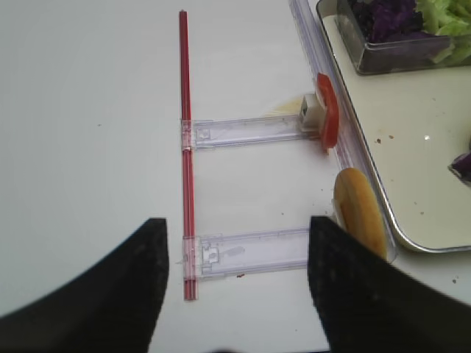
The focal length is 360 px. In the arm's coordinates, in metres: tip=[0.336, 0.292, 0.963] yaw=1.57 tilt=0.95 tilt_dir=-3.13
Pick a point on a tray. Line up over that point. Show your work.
Tray: at (412, 213)
Going straight down, the gripper lands at: (239, 330)
Offset right in the picture: about 0.157 m
Offset up in the picture: about 0.093 m
Picture right, in the arm's axes = (cos(yaw), sin(yaw)) = (cos(1.57), sin(1.57)) = (0.001, 1.000)
Picture up, in the arm's axes = (-sin(yaw), cos(yaw)) = (-1.000, 0.001)
Move = offset right * picture right + offset up * picture up = 0.157 * (0.001, 1.000) + 0.093 * (-1.000, 0.001) = (-0.093, 0.157) m
Goal = tip + move = (0.336, 0.292) + (-0.093, 0.157) = (0.243, 0.449) m
Length of the move = sqrt((-0.093)^2 + 0.157^2) = 0.182 m
Lined up already (within 0.02 m)? 0.182 >= 0.02, so no
